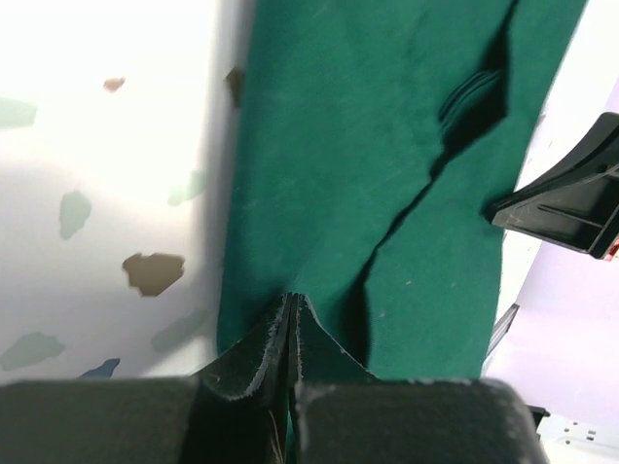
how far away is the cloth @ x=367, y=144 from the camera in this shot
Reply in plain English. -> The cloth @ x=367, y=144 sits about 15.4 centimeters away.
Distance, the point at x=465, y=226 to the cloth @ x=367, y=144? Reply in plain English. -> That's roughly 14.6 centimeters.
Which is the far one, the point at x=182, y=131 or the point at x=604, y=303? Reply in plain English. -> The point at x=604, y=303 is the farther one.
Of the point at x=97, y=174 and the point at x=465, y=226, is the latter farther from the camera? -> yes
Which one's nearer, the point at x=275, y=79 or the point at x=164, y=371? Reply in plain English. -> The point at x=275, y=79 sits closer.
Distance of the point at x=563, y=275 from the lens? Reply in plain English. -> Depth: 73.1 centimeters.
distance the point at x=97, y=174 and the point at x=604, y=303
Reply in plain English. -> Around 87.4 centimeters, point to point.
